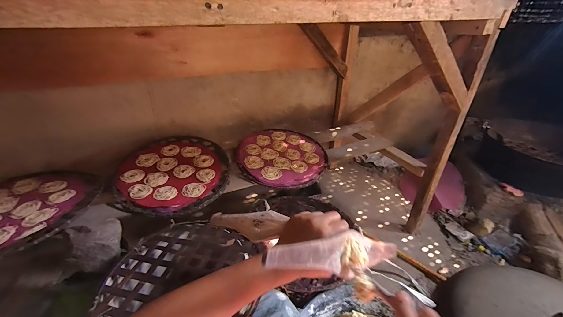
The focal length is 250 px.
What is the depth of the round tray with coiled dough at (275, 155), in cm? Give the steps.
Edges: (235, 149), (325, 168)
Physical size ≈ 39.7 cm
Size in pixels = √((325 − 235)² + (168 − 149)²) = 92 px
Distance from the camera = focal length × physical size / size in pixels = 250 × 39.7 / 92 = 107.9 cm
